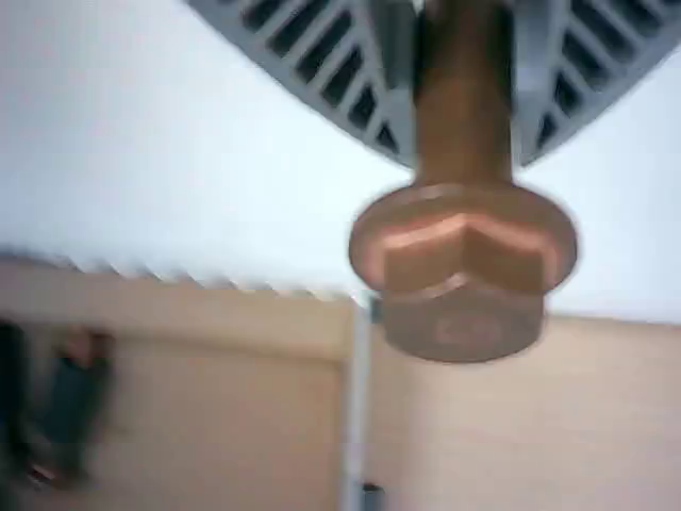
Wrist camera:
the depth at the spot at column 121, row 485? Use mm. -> 329 mm, roughly.
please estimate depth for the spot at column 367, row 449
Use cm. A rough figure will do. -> I'd say 34 cm.
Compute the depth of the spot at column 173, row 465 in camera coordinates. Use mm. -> Roughly 334 mm from the viewpoint.
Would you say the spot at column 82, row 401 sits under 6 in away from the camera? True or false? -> false
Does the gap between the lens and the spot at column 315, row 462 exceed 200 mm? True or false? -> true
